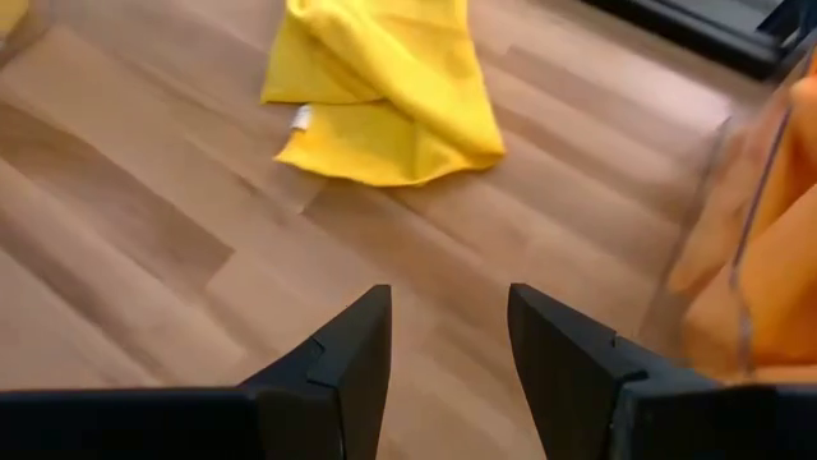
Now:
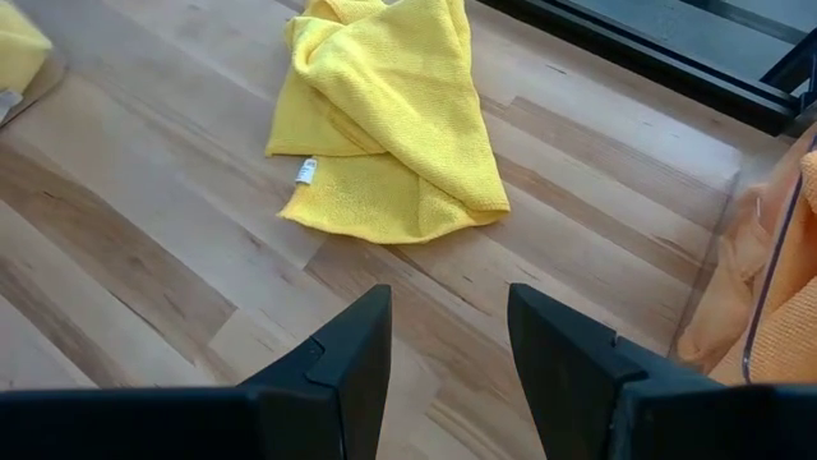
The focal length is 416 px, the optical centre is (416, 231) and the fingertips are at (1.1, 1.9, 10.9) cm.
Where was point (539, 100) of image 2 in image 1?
[534, 48]
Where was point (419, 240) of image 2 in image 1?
[414, 183]
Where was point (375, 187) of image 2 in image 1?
[371, 133]
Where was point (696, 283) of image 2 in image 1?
[684, 222]
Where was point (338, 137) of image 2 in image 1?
[334, 85]
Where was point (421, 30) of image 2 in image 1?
out of view
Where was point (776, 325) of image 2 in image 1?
[762, 248]
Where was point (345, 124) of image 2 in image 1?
[340, 72]
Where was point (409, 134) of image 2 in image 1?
[405, 80]
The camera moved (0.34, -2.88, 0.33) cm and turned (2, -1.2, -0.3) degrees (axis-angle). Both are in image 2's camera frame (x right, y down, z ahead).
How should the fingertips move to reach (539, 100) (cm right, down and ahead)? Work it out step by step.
Match in image 1: (534, 48)
Lens distortion: small
Corrected for the turn = (534, 48) rotated by (-2, 1.2, 0.3) degrees = (543, 65)
Shift in y = 65 - 100 = -35 px
Pixels from centre = 65 - 231 = -166 px
Depth = (focal length × move down - pixels from centre × move ahead) / shift = (416 × (-2.88) - (-166) × 0.33) / (-35) = (-1198.08 - (-54.78)) / (-35) = -1143.3 / (-35) = 32.7 cm
Right of the camera = (x - centre x) × depth / focal length = (539 - 416) × 32.7 / 416 = 9.7 cm
Down from the camera = (y - centre y) × depth / focal length = (100 - 231) × 32.7 / 416 = -10.3 cm
Offset = (right, down, depth) - fingertips = (9.7, -10.3, 32.7) - (1.1, 1.9, 10.9) = (8.6, -12.2, 21.8) cm
Would closing now pinch that exact spot? no
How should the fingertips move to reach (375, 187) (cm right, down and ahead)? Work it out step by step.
Match in image 1: (371, 133)
Lens distortion: small
Corrected for the turn = (371, 133) rotated by (-2, 1.2, 0.3) degrees = (381, 148)
Shift in y = 148 - 187 = -39 px
Pixels from centre = 148 - 231 = -83 px
Depth = (focal length × move down - pixels from centre × move ahead) / shift = (416 × (-2.88) - (-83) × 0.33) / (-39) = (-1198.08 - (-27.39)) / (-39) = -1170.69 / (-39) = 30.0 cm
Right of the camera = (x - centre x) × depth / focal length = (375 - 416) × 30.0 / 416 = -3.0 cm
Down from the camera = (y - centre y) × depth / focal length = (187 - 231) × 30.0 / 416 = -3.2 cm
Offset = (right, down, depth) - fingertips = (-3.0, -3.2, 30.0) - (1.1, 1.9, 10.9) = (-4.1, -5.1, 19.1) cm
Would closing now pinch that exact spot? no
